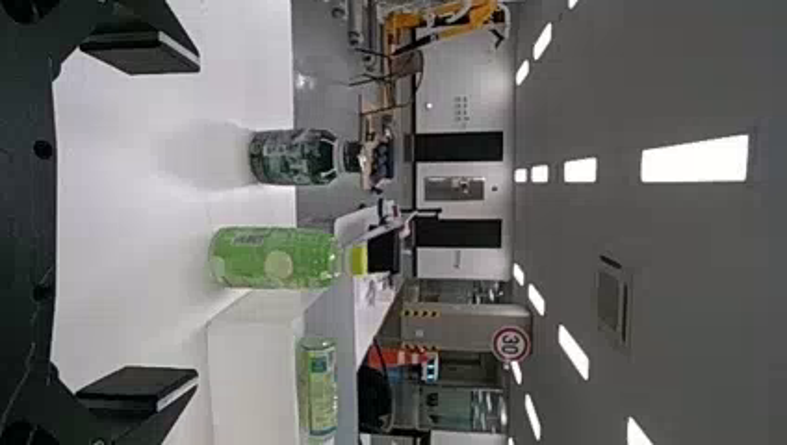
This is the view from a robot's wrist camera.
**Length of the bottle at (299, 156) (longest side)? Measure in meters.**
The longest visible dimension of the bottle at (299, 156) is 0.124 meters.

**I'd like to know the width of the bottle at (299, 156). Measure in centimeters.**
The bottle at (299, 156) measures 6.6 centimeters across.

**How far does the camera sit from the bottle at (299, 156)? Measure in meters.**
The z-distance from the camera to the bottle at (299, 156) is 0.442 meters.

